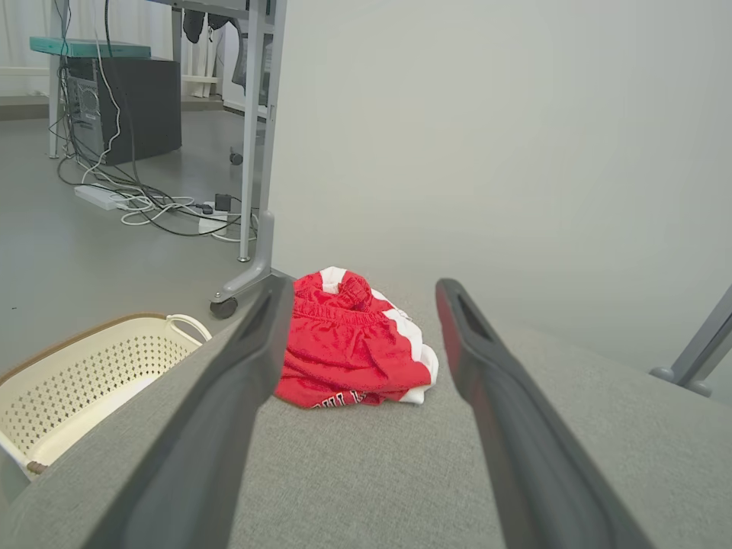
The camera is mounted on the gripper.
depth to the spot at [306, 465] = 28.5 cm
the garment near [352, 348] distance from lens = 35.8 cm
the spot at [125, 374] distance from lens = 73.2 cm
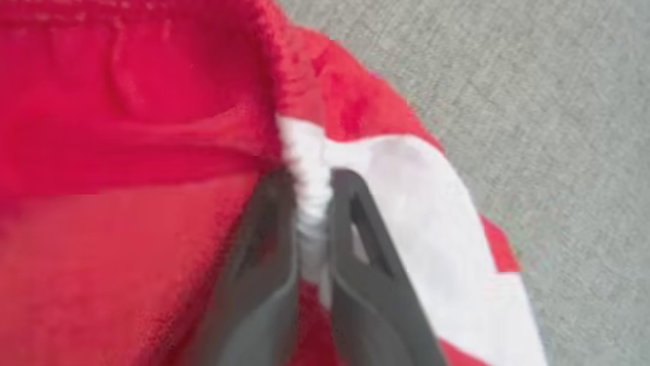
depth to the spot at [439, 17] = 14.6 cm
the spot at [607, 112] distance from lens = 17.6 cm
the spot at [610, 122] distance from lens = 17.7 cm
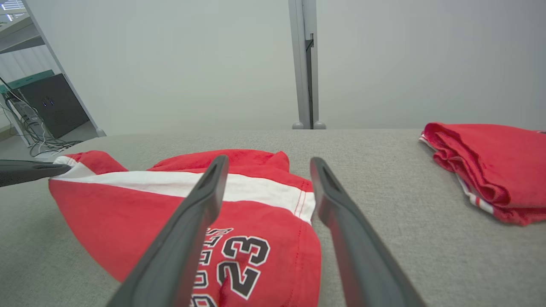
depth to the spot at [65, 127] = 180.3 cm
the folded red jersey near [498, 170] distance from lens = 19.8 cm
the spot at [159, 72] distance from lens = 72.6 cm
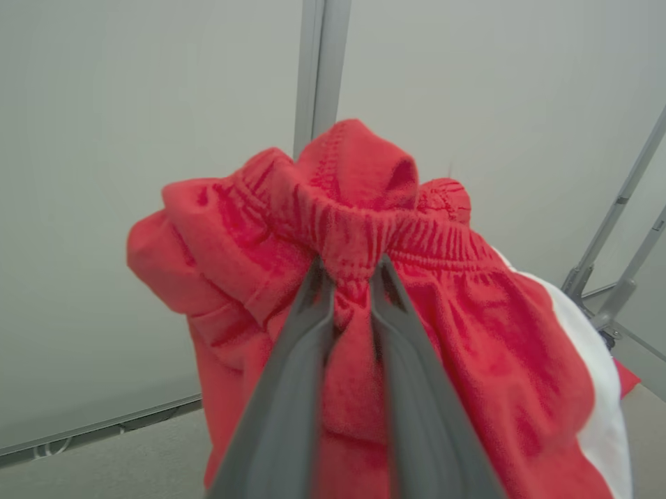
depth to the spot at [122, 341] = 60.3 cm
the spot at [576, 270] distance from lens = 104.3 cm
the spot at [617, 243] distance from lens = 100.1 cm
